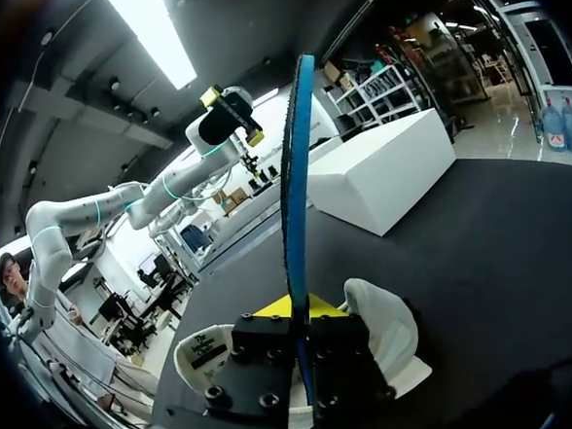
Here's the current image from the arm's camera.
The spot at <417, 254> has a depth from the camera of 10.0 inches.
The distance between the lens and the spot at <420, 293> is 7.8 inches.
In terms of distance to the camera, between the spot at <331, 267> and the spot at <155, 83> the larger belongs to the spot at <155, 83>.
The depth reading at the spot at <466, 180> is 11.2 inches.
